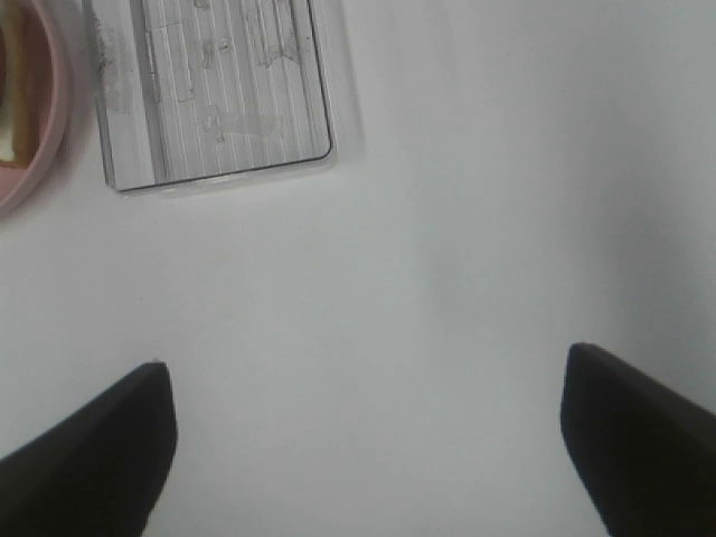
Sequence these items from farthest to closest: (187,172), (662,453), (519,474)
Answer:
(187,172)
(519,474)
(662,453)

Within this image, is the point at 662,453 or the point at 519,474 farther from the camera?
the point at 519,474

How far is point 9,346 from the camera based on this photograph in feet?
1.221

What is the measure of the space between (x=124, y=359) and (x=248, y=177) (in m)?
0.143

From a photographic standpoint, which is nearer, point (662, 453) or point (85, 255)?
point (662, 453)

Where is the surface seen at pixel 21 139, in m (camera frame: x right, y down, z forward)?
(-0.217, -0.070, 0.364)

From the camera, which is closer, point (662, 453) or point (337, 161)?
point (662, 453)

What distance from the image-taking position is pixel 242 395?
0.357 meters

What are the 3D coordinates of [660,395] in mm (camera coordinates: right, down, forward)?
(51, 25, 95)

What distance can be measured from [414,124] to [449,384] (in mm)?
166

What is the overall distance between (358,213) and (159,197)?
0.133 meters

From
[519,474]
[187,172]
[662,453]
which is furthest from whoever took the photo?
[187,172]

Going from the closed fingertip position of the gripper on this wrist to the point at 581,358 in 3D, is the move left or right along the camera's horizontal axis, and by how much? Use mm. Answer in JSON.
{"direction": "right", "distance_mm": 45}

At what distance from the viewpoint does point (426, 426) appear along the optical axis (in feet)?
1.136

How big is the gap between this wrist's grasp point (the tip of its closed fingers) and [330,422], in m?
0.244

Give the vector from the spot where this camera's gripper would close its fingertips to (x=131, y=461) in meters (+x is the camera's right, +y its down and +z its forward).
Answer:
(-0.041, 0.007, -0.019)

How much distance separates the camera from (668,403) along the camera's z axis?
9.2 cm

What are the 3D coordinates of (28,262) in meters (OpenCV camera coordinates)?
(-0.219, 0.009, 0.376)

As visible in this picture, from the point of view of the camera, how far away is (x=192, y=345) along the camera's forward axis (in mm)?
363

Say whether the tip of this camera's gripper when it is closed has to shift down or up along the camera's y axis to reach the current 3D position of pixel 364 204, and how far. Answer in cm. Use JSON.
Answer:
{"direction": "up", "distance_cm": 6.0}

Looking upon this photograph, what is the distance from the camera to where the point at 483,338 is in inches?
13.71

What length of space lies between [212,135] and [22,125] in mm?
121

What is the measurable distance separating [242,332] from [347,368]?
7.2cm

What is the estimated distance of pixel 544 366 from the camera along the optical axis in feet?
1.129

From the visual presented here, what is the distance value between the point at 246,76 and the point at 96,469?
32.0cm

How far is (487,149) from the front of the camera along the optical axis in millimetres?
357

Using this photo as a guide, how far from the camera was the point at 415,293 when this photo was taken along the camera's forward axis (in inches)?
13.94
